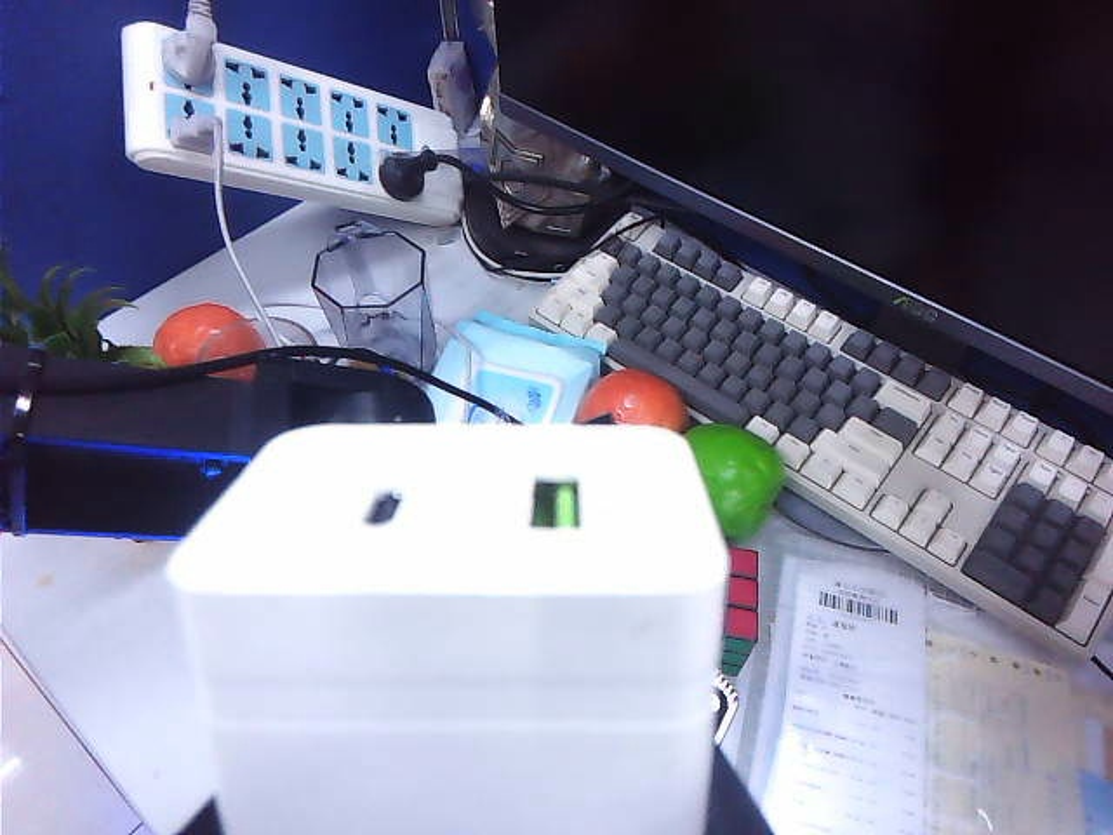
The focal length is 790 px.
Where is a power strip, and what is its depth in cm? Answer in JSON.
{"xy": [306, 134], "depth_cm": 62.4}
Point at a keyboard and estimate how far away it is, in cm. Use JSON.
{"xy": [976, 491], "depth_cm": 52.5}
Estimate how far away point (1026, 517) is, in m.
0.508
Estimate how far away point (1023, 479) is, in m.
0.525
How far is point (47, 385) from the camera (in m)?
0.234
